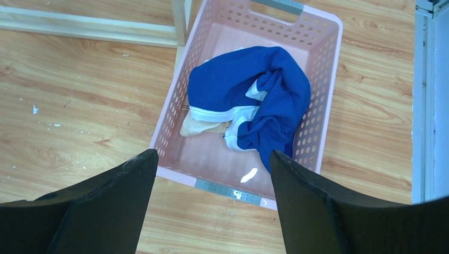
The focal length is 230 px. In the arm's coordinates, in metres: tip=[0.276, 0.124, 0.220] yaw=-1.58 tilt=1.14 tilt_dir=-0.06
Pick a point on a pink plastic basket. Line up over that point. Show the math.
Pink plastic basket: pixel (198, 162)
Spot straight below the gripper: (205, 174)
Error right in the picture ≈ -0.010 m
Error up in the picture ≈ 0.018 m
Picture right, in the arm's axes = (cos(yaw), sin(yaw)) = (cos(-1.58), sin(-1.58)) = (-0.009, -1.000)
Picture up, in the arm's axes = (-sin(yaw), cos(yaw)) = (1.000, -0.009)
Move = error right * picture right + error up * picture up = -0.010 * (-0.009, -1.000) + 0.018 * (1.000, -0.009) = (0.018, 0.010) m
New position = tip + move = (0.276, 0.124) + (0.018, 0.010) = (0.294, 0.134) m
Length of the move = sqrt(0.018^2 + 0.010^2) = 0.021 m
Already lined up (within 0.02 m)? 0.021 >= 0.02, so no
